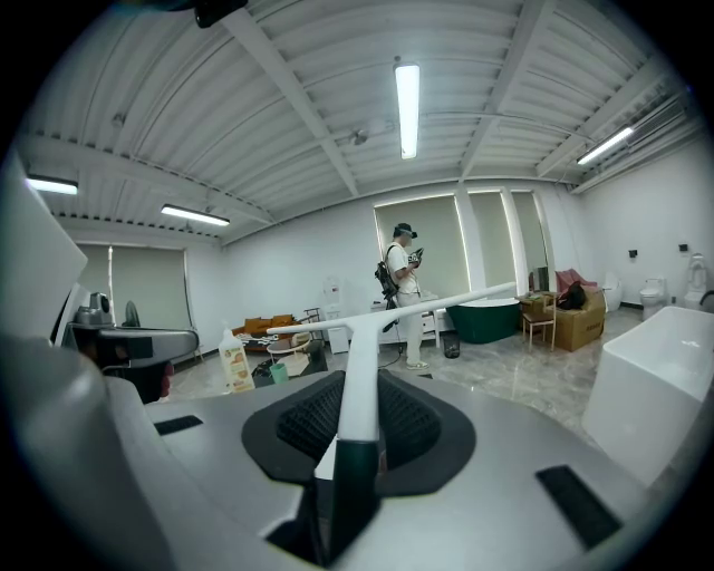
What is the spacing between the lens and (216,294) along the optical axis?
12.232ft

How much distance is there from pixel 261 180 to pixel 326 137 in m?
1.399

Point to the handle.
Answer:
(359, 390)

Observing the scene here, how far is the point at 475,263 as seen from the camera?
2877mm

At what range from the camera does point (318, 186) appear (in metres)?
2.821

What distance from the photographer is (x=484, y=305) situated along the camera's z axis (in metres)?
2.336

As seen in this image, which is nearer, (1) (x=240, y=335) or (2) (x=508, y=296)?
(2) (x=508, y=296)

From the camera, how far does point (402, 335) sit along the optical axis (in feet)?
8.604

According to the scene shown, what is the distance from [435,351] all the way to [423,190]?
9.857 ft

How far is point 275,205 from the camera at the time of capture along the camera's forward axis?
311.6 cm

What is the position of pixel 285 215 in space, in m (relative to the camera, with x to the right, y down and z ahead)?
(-1.685, -1.569, 3.349)

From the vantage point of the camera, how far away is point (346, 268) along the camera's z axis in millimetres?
3337

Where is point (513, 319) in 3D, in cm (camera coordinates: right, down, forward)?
(247.5, 52.5, 219.1)

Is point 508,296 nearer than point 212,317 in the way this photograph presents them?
Yes

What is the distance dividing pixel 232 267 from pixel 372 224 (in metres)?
3.870

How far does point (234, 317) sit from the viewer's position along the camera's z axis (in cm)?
399.2

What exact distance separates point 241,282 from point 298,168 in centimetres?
324.0

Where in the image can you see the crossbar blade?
[444,302]

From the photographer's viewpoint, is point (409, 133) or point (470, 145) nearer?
point (409, 133)
